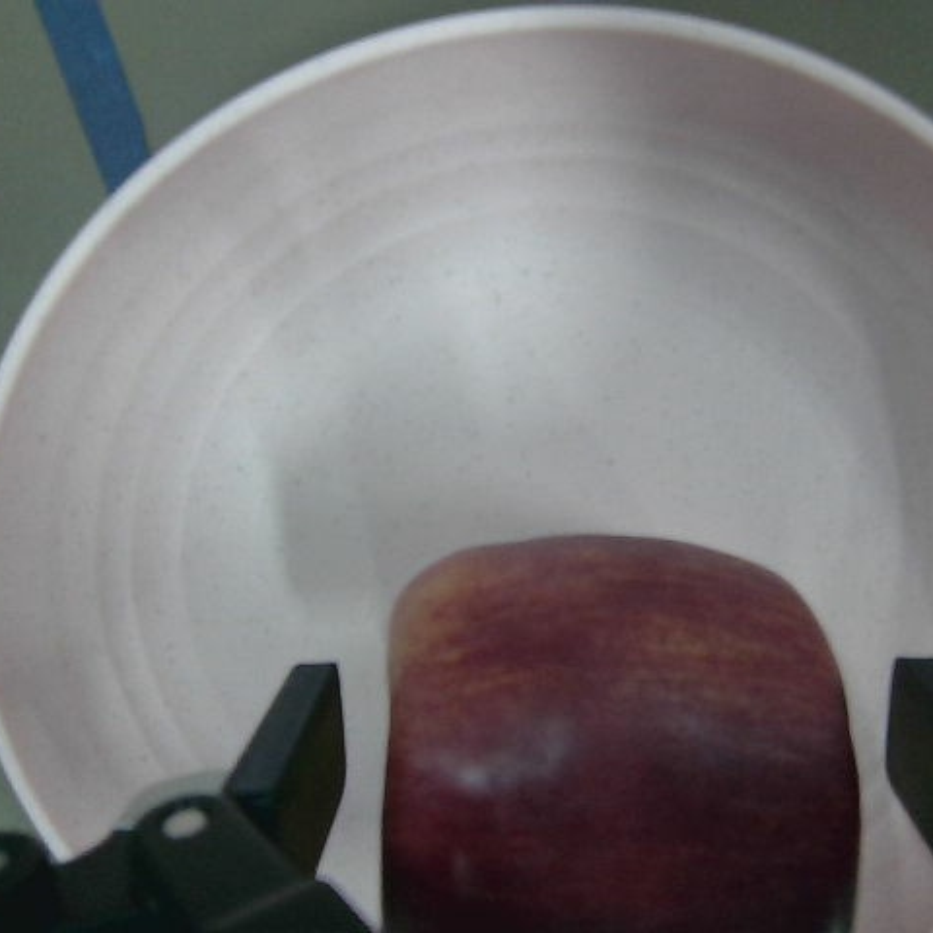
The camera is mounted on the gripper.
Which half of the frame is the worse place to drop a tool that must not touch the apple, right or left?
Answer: Right.
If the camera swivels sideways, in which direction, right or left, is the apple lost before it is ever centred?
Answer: Left.
